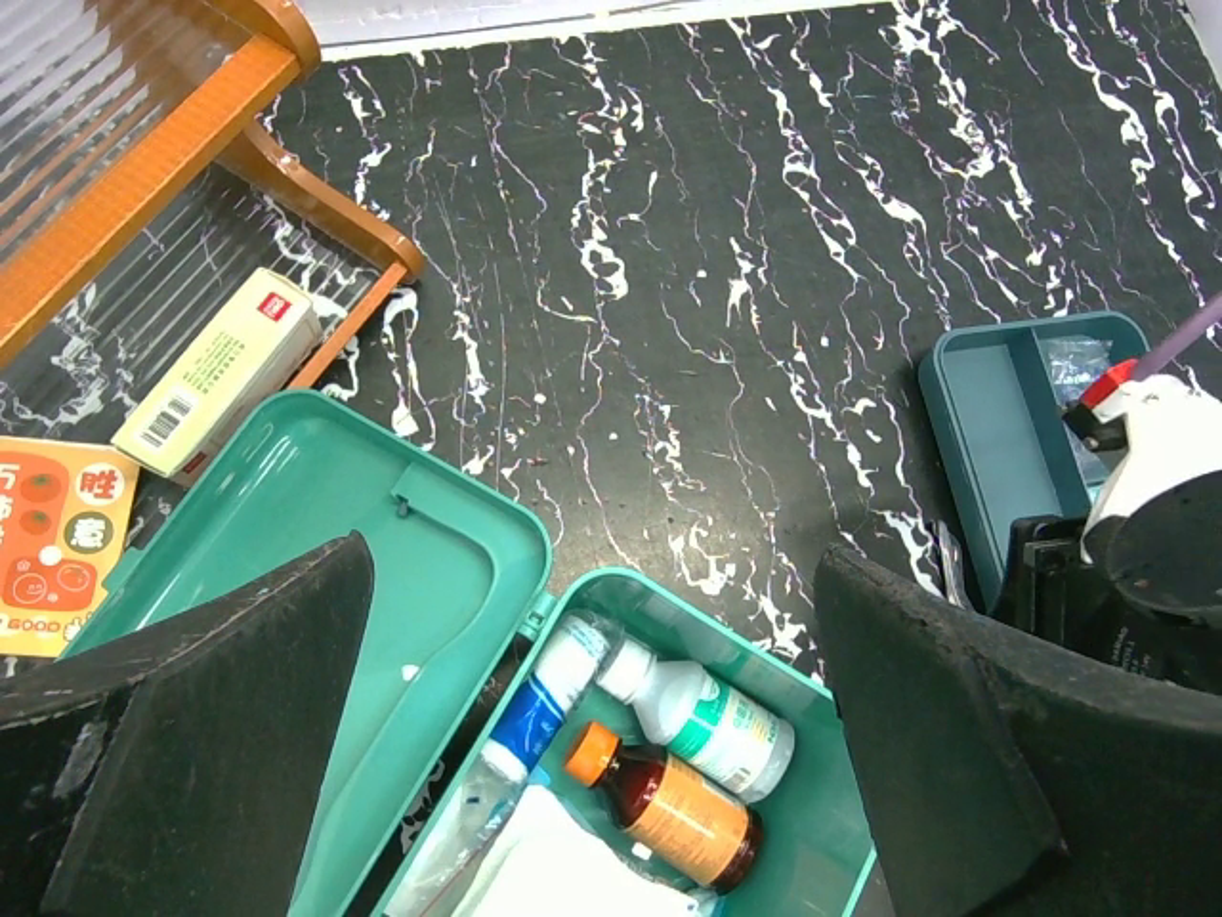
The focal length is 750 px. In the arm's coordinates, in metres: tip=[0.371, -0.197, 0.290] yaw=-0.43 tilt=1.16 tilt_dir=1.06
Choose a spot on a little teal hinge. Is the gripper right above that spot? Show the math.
Little teal hinge: pixel (541, 612)
Going straight down, the gripper lands at: (530, 618)
Gap right in the image ≈ 0.004 m
Gap up in the image ≈ 0.002 m
Image right, in the arm's axes = (cos(yaw), sin(yaw)) = (cos(-0.43), sin(-0.43)) = (0.909, -0.417)
Image up, in the arm's axes = (-sin(yaw), cos(yaw)) = (0.417, 0.909)
Move = gap right × image right + gap up × image up = 0.004 × (0.909, -0.417) + 0.002 × (0.417, 0.909) = (0.004, 0.000) m
Target = tip + move = (0.371, -0.197) + (0.004, 0.000) = (0.375, -0.197) m
Length of the move = √(0.004² + 0.000²) = 0.004 m
Lined up (within 0.02 m)? 0.004 < 0.02, so yes
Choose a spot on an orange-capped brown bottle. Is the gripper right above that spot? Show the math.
Orange-capped brown bottle: pixel (663, 803)
Going straight down, the gripper lands at: (530, 618)
Gap right in the image ≈ 0.071 m
Gap up in the image ≈ -0.080 m
Image right, in the arm's axes = (cos(yaw), sin(yaw)) = (cos(-0.43), sin(-0.43)) = (0.909, -0.417)
Image up, in the arm's axes = (-sin(yaw), cos(yaw)) = (0.417, 0.909)
Move = gap right × image right + gap up × image up = 0.071 × (0.909, -0.417) + (-0.080) × (0.417, 0.909) = (0.031, -0.102) m
Target = tip + move = (0.371, -0.197) + (0.031, -0.102) = (0.402, -0.299) m
Length of the move = √(0.031² + (-0.102)²) = 0.107 m
Lined up (within 0.02 m)? 0.107 ≥ 0.02, so no
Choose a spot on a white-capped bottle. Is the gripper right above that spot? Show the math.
White-capped bottle: pixel (690, 711)
Going straight down, the gripper lands at: (530, 618)
Gap right in the image ≈ 0.085 m
Gap up in the image ≈ -0.038 m
Image right, in the arm's axes = (cos(yaw), sin(yaw)) = (cos(-0.43), sin(-0.43)) = (0.909, -0.417)
Image up, in the arm's axes = (-sin(yaw), cos(yaw)) = (0.417, 0.909)
Move = gap right × image right + gap up × image up = 0.085 × (0.909, -0.417) + (-0.038) × (0.417, 0.909) = (0.061, -0.070) m
Target = tip + move = (0.371, -0.197) + (0.061, -0.070) = (0.432, -0.267) m
Length of the move = √(0.061² + (-0.070)²) = 0.093 m
Lined up (within 0.02 m)? 0.093 ≥ 0.02, so no
